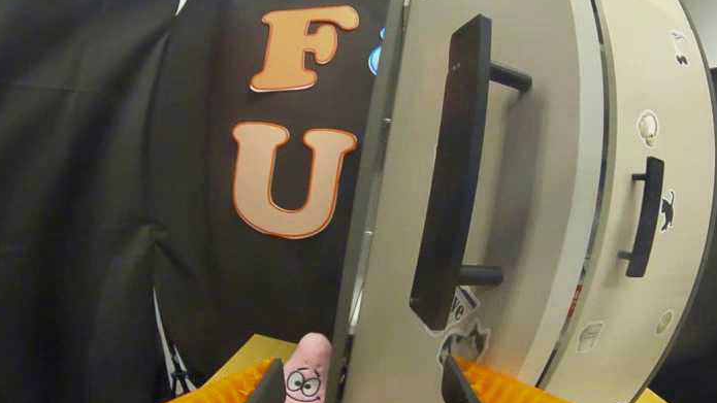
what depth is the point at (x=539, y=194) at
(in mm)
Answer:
121mm
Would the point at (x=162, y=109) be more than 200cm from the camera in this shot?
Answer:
nope
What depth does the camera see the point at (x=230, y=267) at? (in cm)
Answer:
83.8cm
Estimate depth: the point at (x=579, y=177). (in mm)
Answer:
102mm
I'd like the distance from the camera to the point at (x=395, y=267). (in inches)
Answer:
10.8in
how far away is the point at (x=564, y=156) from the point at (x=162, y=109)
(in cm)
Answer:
94.3cm
